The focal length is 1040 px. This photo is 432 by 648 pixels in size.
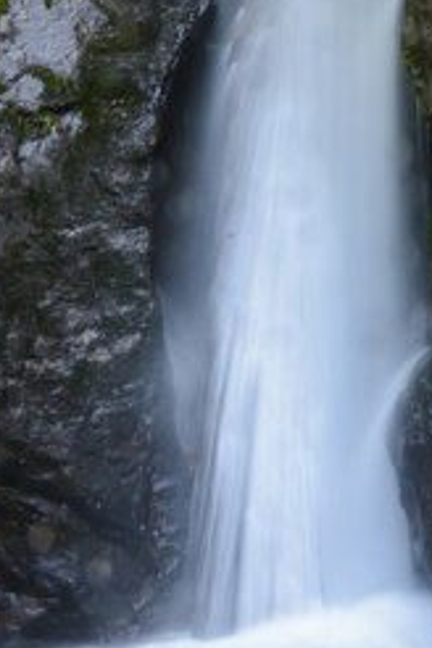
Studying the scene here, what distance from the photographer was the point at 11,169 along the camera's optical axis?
11.9m

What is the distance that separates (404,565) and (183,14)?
6882 millimetres

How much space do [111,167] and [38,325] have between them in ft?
6.43

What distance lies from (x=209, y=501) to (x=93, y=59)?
17.3 feet

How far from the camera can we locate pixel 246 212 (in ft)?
44.1

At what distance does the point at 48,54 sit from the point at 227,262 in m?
3.41

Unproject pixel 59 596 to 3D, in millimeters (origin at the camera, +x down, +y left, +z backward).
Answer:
(2754, 1577, -11409)

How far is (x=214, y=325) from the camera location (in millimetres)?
13072

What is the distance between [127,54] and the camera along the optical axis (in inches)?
481

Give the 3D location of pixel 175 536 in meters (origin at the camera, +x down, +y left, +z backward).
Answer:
(2.26, 0.41, -11.79)

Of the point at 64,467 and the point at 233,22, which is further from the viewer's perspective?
the point at 233,22

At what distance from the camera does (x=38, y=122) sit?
12.0m

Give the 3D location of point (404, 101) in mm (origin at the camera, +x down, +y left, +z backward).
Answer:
(-2668, -2257, -12163)

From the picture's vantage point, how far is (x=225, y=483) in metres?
12.0

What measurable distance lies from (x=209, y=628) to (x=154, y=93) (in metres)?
5.92

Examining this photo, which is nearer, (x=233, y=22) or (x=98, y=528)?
(x=98, y=528)

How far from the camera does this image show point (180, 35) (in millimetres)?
12419

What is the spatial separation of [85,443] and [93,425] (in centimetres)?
20

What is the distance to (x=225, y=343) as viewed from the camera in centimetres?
1290

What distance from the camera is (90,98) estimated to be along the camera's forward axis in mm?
12096

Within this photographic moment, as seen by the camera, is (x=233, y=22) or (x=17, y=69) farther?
(x=233, y=22)
